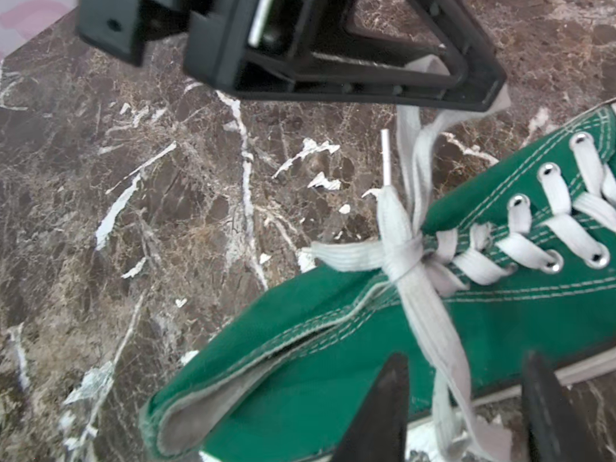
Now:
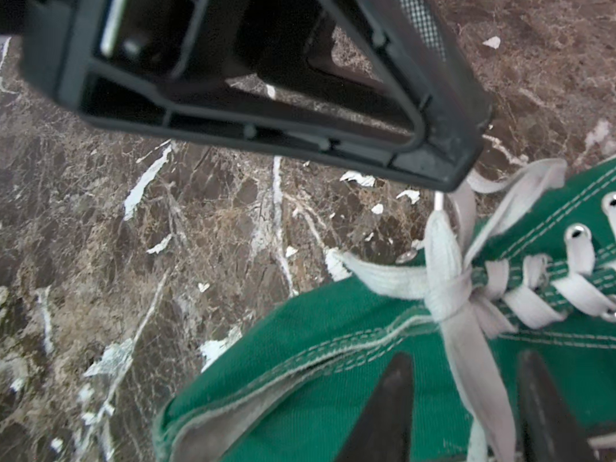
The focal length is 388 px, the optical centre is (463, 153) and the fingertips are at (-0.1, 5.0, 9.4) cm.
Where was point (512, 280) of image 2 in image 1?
[460, 245]
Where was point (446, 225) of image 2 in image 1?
[394, 196]
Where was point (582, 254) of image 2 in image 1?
[521, 217]
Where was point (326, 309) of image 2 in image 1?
[298, 295]
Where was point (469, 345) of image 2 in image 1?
[422, 299]
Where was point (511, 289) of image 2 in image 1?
[460, 253]
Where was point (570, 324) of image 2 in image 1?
[515, 279]
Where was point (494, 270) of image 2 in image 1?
[444, 238]
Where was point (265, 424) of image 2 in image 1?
[245, 406]
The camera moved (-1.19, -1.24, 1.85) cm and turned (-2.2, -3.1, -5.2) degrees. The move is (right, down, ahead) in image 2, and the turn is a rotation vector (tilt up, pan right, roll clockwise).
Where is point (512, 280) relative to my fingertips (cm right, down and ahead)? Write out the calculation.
Match in image 1: (460, 245)
Lens distortion: small
With the camera's turn undone = (460, 245) rotated by (2.2, 3.1, 5.2) degrees = (473, 230)
Disparity in y = 230 - 280 = -50 px
Pixels from centre = 230 - 153 = 77 px
Depth = (focal length * move down - pixels from centre * move ahead) / disparity = (388 * (-1.24) - 77 * 1.85) / (-50) = (-481.12 - 142.45) / (-50) = -623.57 / (-50) = 12.5 cm
Right of the camera ≈ 1.6 cm
Down from the camera ≈ 3.8 cm
Offset = (right, down, depth) - fingertips = (1.6, 3.8, 12.5) - (-0.1, 5.0, 9.4) = (1.7, -1.2, 3.1) cm
Would closing now pinch that exact spot? no
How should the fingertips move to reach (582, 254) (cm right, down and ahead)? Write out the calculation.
Match in image 1: (521, 217)
Lens distortion: small
With the camera's turn undone = (521, 217) rotated by (2.2, 3.1, 5.2) degrees = (537, 208)
Disparity in y = 208 - 254 = -46 px
Pixels from centre = 208 - 153 = 55 px
Depth = (focal length * move down - pixels from centre * move ahead) / disparity = (388 * (-1.24) - 55 * 1.85) / (-46) = (-481.12 - 101.75) / (-46) = -582.87 / (-46) = 12.7 cm
Right of the camera ≈ 3.9 cm
Down from the camera ≈ 3.1 cm
Offset = (right, down, depth) - fingertips = (3.9, 3.1, 12.7) - (-0.1, 5.0, 9.4) = (4.0, -1.9, 3.3) cm
Would closing now pinch that exact spot? no
